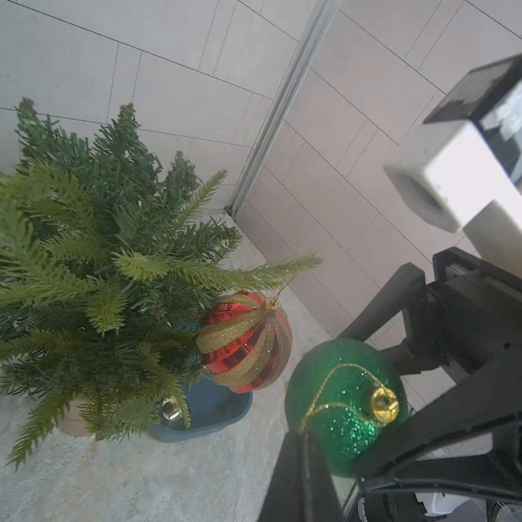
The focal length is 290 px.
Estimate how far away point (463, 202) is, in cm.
9.9
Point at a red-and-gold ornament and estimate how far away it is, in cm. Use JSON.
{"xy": [245, 338], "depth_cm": 20.3}
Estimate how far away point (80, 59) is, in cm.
43.6
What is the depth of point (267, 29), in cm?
60.3
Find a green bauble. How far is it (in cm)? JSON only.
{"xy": [343, 372], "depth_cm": 12.8}
